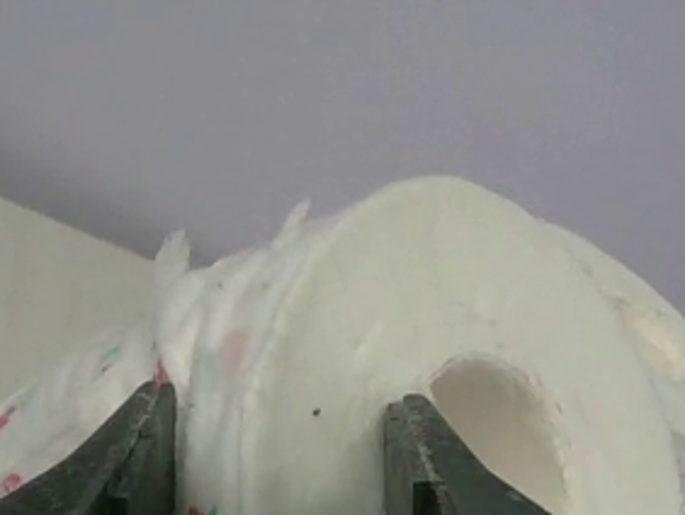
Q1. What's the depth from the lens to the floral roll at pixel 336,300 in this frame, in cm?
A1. The floral roll at pixel 336,300 lies at roughly 13.8 cm from the camera.

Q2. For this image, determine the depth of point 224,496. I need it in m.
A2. Seen from the camera, point 224,496 lies at a depth of 0.125 m.

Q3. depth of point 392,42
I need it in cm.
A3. Seen from the camera, point 392,42 lies at a depth of 37.2 cm.

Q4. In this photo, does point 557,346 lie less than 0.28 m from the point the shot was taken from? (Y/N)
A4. Y

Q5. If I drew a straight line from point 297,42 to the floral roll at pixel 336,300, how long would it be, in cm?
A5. The floral roll at pixel 336,300 lies at a distance from point 297,42 of about 24.6 cm.

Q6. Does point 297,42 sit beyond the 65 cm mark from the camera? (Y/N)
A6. N

